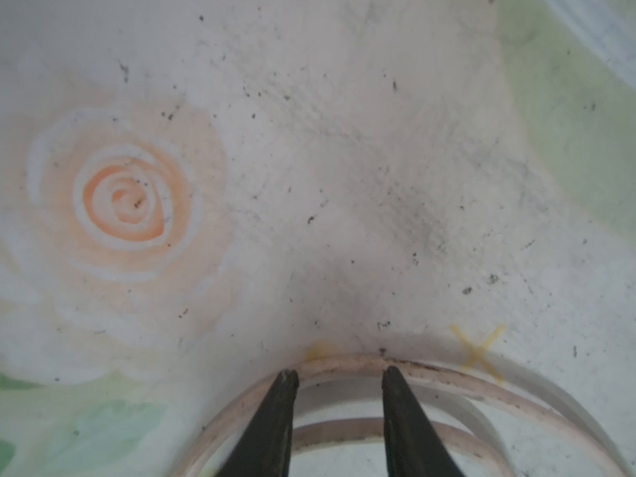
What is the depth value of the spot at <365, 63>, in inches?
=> Estimated at 3.9 in.
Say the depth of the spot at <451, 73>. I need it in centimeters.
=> Roughly 10.1 cm from the viewpoint.
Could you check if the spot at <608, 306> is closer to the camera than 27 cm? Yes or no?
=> yes
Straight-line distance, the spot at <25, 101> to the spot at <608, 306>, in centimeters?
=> I get 22.8 cm.
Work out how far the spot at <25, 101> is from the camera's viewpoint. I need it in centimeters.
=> Close to 9.3 cm.
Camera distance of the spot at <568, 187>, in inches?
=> Estimated at 4.3 in.
